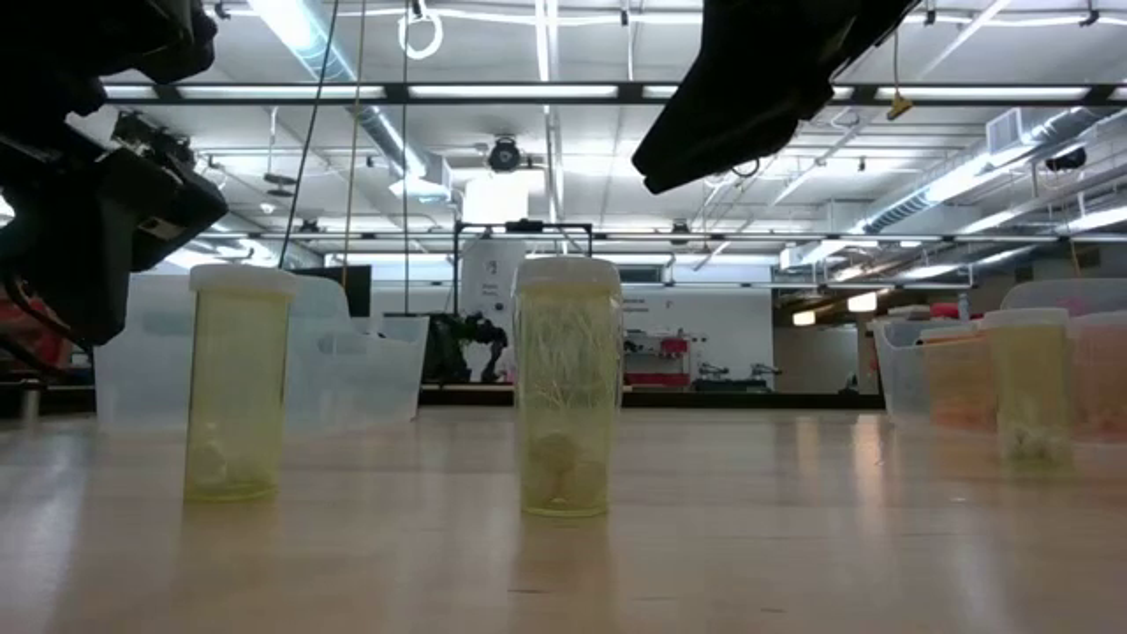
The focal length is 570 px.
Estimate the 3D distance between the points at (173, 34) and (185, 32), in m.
0.006
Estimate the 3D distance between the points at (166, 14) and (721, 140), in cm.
22.6
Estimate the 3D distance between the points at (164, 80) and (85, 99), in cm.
2.9
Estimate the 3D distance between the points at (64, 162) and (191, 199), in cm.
6.0
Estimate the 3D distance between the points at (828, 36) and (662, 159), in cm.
8.9
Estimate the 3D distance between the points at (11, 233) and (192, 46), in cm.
9.6
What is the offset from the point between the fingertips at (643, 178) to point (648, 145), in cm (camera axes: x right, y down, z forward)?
-0.2, -0.8, -3.4
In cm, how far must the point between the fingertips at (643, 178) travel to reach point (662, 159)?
3.6
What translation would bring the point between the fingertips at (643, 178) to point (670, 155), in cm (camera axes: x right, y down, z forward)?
0.7, -0.2, -3.8
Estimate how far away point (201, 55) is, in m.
0.23
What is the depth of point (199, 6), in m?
0.23
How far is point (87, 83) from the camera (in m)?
0.22
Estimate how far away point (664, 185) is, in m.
0.34
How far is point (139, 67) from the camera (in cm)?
22.8
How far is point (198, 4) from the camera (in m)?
0.23
